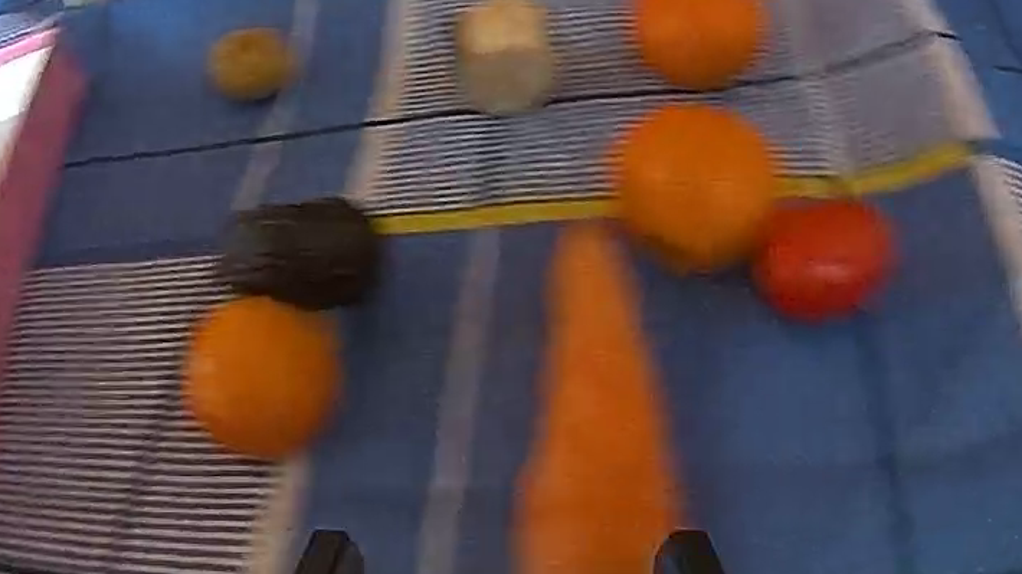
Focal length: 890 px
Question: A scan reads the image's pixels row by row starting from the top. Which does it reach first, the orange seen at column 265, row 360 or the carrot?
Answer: The orange

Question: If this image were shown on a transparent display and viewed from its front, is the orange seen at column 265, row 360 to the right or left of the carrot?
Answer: Left

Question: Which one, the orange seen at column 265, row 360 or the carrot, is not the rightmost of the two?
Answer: The orange

